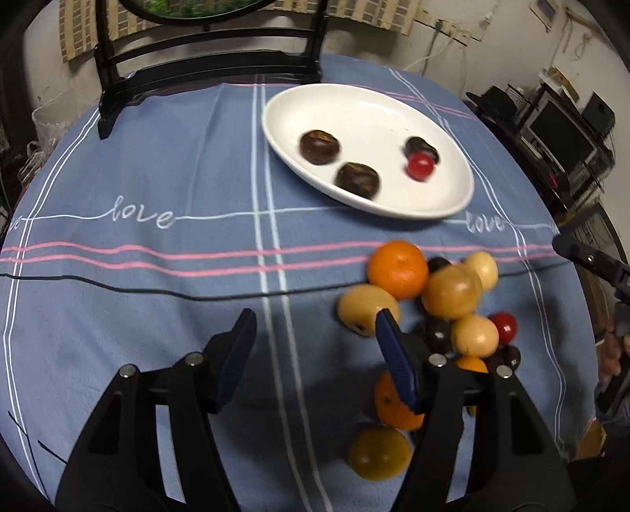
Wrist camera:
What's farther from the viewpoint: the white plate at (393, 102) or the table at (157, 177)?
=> The white plate.
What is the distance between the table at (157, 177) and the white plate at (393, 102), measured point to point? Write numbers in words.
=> Three hundred thirty-seven millimetres.
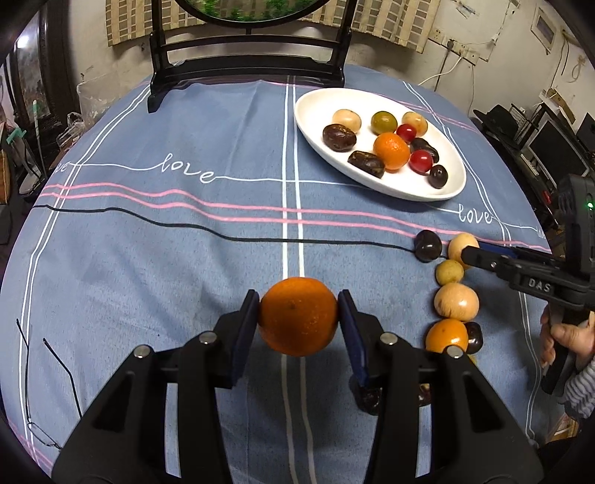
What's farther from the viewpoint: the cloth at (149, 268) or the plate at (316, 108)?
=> The plate.
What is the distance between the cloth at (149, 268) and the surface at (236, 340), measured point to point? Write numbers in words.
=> One hundred twenty-six millimetres.
